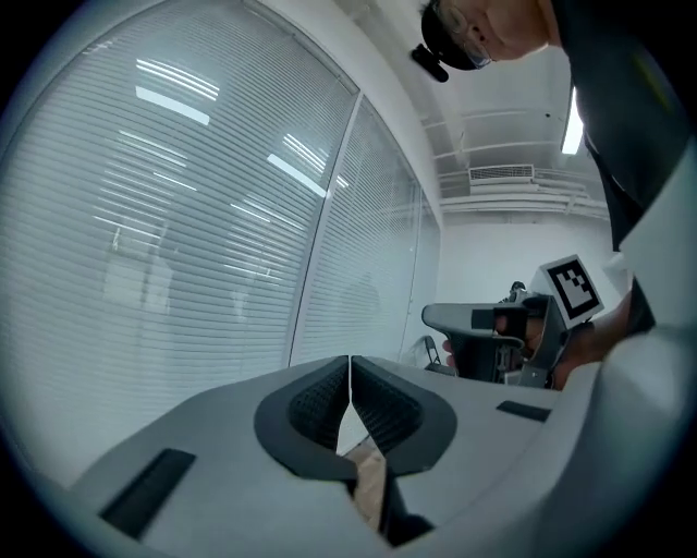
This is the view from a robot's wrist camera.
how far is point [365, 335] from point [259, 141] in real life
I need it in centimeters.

91.5cm

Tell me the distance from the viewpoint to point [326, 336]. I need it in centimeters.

63.0cm

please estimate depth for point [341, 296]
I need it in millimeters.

680mm

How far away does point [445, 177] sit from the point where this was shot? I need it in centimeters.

197.9cm

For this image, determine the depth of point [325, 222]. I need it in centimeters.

57.6cm

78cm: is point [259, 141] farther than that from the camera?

nope

